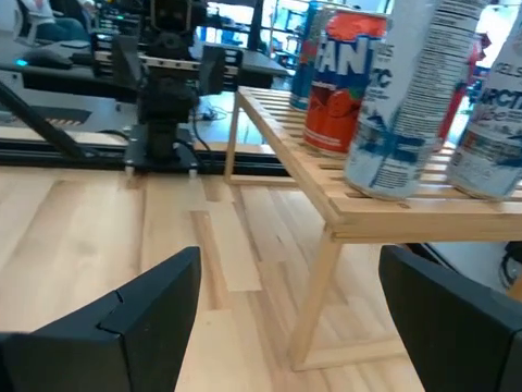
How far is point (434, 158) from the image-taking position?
37.5 centimetres

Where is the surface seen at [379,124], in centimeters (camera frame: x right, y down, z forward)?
(8.2, -5.0, 24.5)

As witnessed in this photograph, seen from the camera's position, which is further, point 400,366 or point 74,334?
point 400,366

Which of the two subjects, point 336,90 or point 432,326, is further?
point 336,90

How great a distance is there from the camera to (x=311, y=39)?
1.430 feet

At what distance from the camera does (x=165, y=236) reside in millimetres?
460

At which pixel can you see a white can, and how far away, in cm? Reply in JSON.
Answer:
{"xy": [509, 103], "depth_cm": 26.5}

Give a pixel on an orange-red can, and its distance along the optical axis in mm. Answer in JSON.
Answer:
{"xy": [335, 93], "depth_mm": 305}

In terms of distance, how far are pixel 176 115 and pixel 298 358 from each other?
0.44 meters

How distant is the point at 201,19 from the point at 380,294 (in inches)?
16.30

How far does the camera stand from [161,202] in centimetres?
53.4

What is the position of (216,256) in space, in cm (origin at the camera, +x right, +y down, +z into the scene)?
(-5.5, 7.6, 44.0)

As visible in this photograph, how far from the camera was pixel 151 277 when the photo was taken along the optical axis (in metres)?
0.08

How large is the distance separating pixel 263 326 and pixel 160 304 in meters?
0.30

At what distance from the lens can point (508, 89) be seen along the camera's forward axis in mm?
263

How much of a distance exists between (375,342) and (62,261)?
0.35m

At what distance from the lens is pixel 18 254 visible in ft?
1.26

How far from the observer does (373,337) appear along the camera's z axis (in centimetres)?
36.3

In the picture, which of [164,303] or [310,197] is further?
[310,197]
